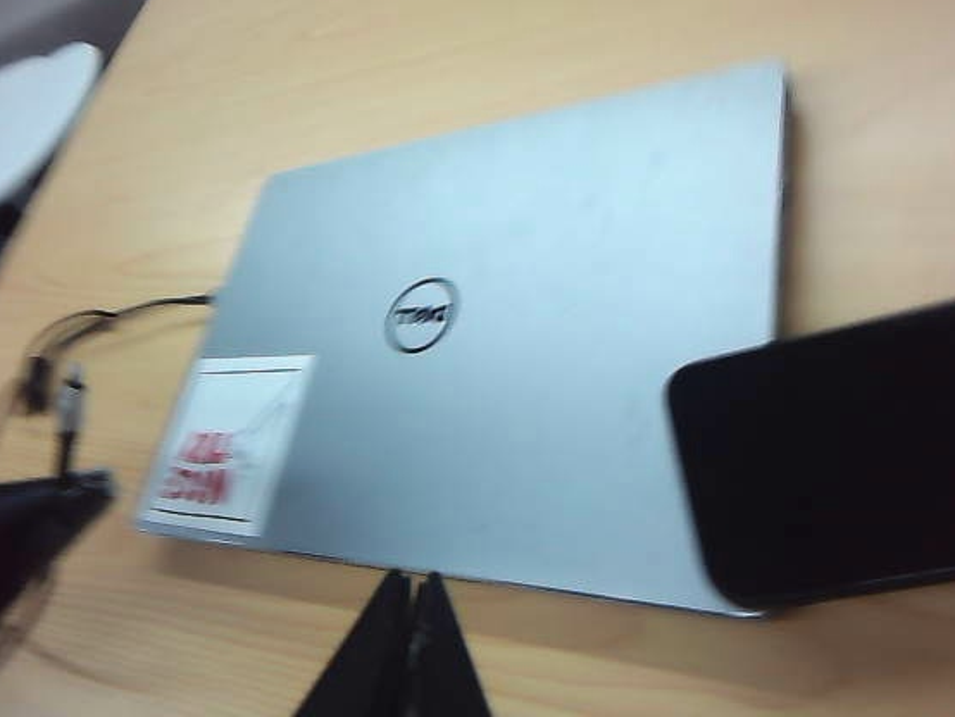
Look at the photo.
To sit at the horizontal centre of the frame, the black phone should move left.
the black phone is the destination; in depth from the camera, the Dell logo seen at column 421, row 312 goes closer
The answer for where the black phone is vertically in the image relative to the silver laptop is down.
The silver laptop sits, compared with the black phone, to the left in the photo.
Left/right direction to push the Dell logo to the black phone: right.
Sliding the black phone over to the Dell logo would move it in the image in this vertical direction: up.
